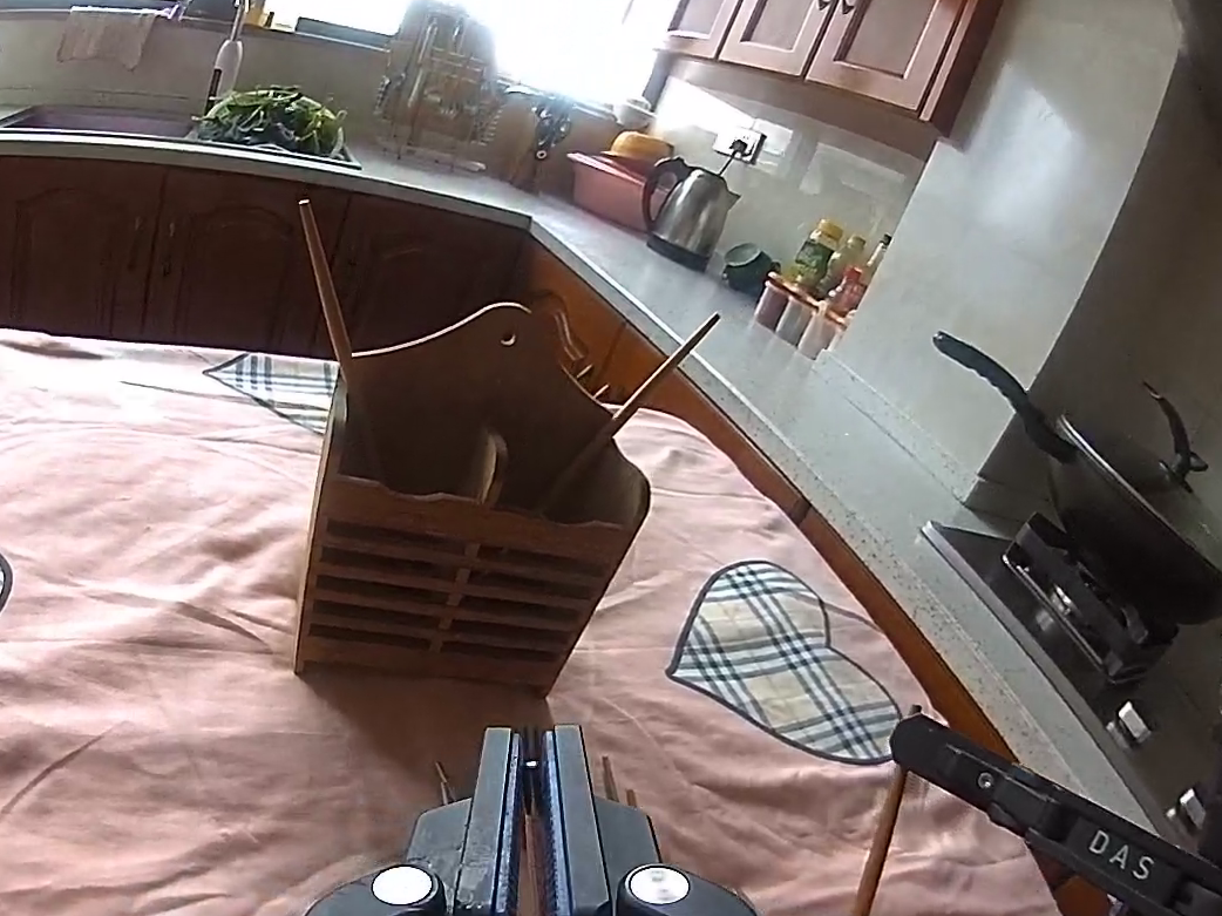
Can you tell whether the slatted wooden utensil caddy at 438,568 is broader than 290 mm? Format: JSON
Answer: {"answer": false}
Given the slatted wooden utensil caddy at 438,568 and the soft pink cloth at 163,779, return the one farther from the camera. Format: JSON
Answer: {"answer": "slatted wooden utensil caddy"}
